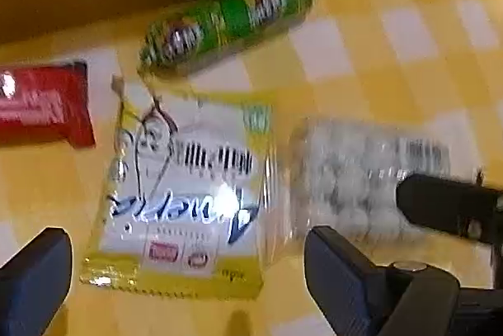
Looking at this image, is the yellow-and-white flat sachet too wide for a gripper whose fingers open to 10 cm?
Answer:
no
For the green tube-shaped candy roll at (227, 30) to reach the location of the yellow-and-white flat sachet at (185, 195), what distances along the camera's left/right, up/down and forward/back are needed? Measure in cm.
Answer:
1.7 cm to the left, 6.4 cm down, 2.9 cm back
